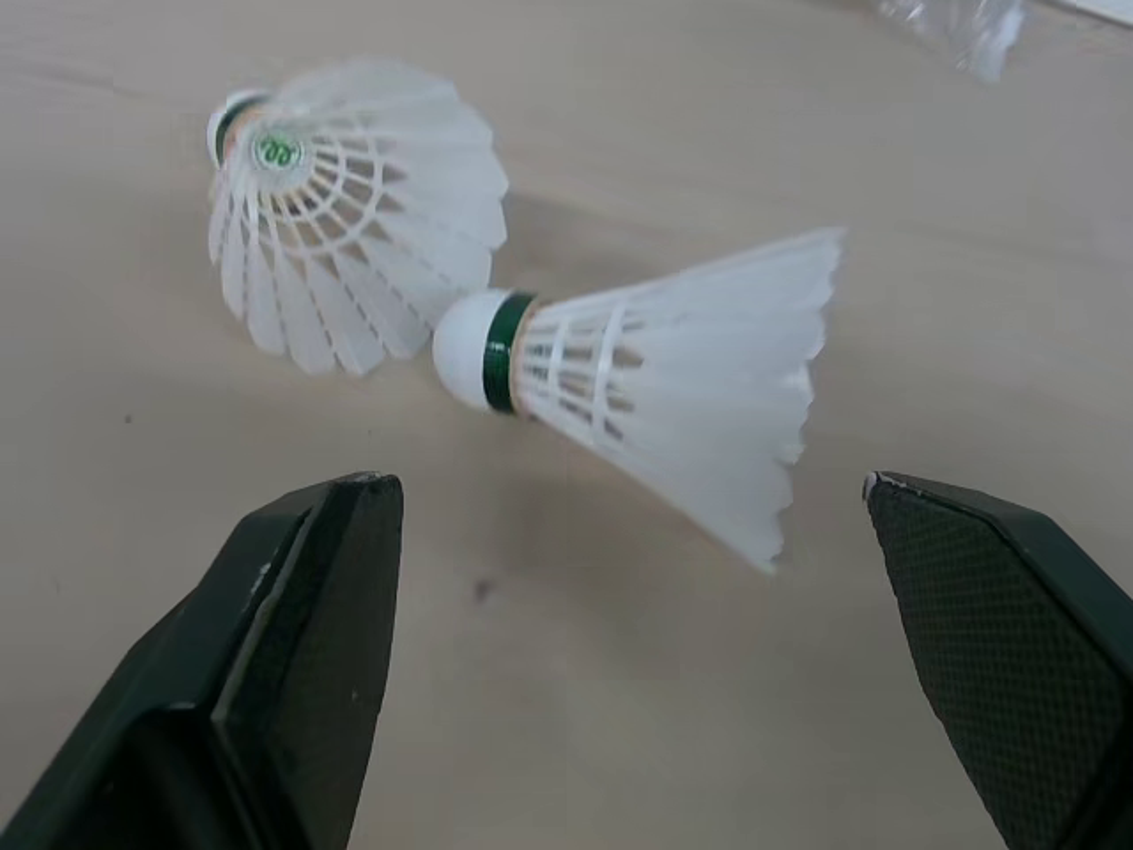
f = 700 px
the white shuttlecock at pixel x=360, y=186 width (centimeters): 7.2
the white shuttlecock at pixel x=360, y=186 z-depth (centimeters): 15.6
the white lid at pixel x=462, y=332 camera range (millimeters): 136
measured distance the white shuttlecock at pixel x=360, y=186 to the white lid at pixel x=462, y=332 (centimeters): 4.8
